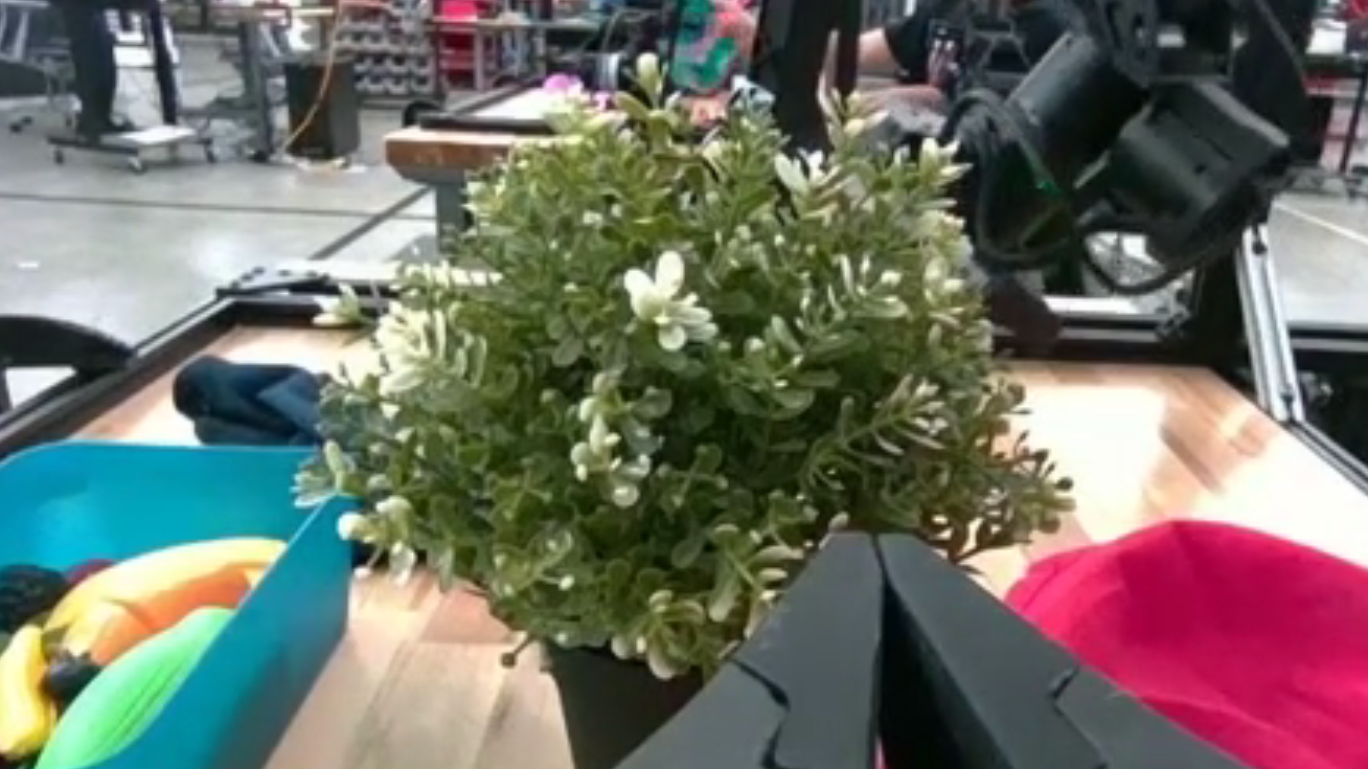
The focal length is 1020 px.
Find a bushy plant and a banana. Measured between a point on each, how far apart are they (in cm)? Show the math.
Bushy plant: pixel (704, 390), depth ≈ 22.5 cm
Banana: pixel (20, 704), depth ≈ 29.9 cm
Offset in the image plane ≈ 23.0 cm
Depth offset = 29.9 - 22.5 = 7.4 cm
Total distance = √(offset in the image plane² + depth offset²) = √(23.0² + 7.4²) = 24.2 cm
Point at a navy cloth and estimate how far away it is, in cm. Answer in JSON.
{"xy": [249, 403], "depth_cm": 53.8}
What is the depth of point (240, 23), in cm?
457.4
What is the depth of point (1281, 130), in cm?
49.7
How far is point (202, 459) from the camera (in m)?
0.400
